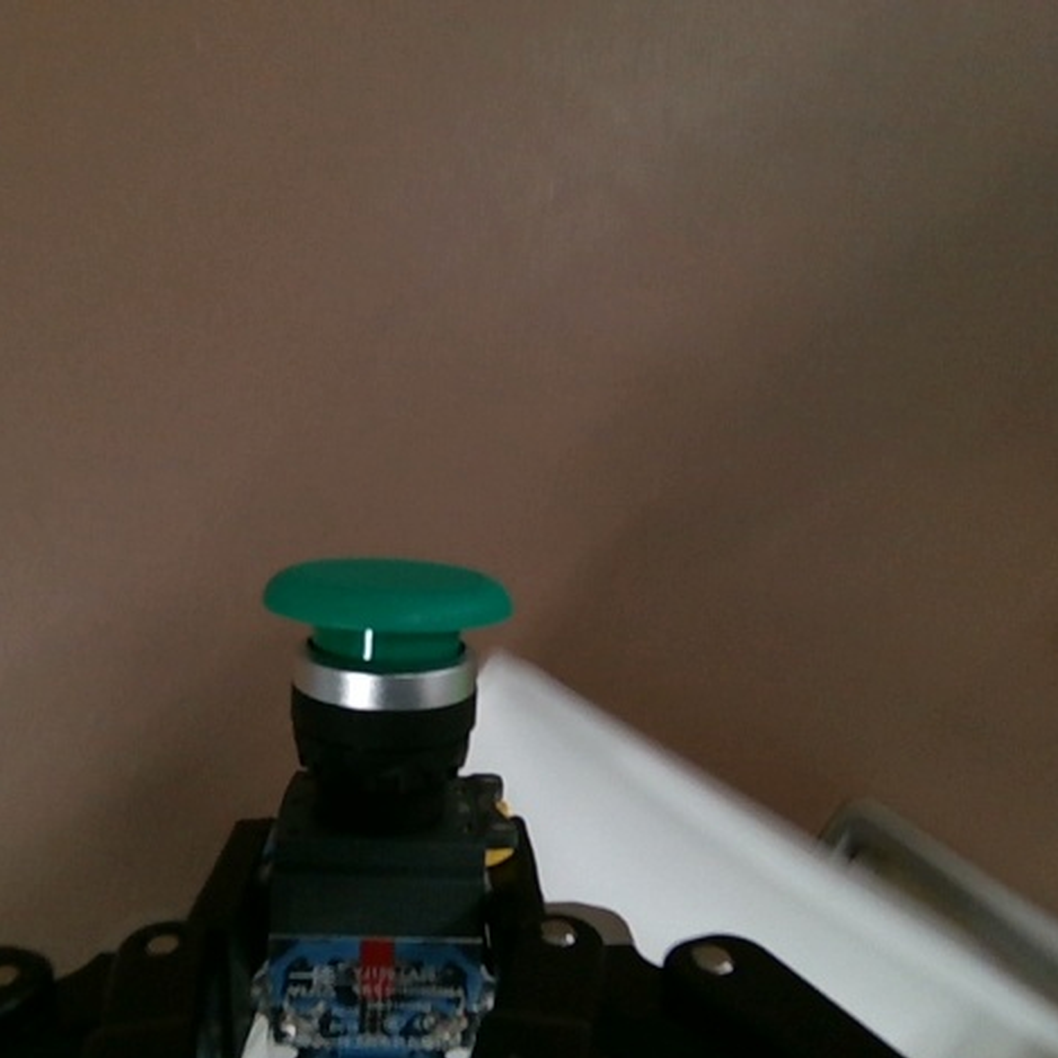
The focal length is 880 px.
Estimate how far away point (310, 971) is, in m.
0.13
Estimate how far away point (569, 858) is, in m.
0.34
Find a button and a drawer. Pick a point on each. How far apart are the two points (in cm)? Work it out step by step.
Button: at (386, 596), depth: about 12.2 cm
Drawer: at (680, 840), depth: about 34.2 cm
Gap across the image: about 15.0 cm
Depth gap = 34.2 - 12.2 = 22.0 cm
Straight-line distance = sqrt(gap across the image^2 + depth gap^2) = sqrt(15.0^2 + 22.0^2) = 26.6 cm
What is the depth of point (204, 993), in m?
0.11
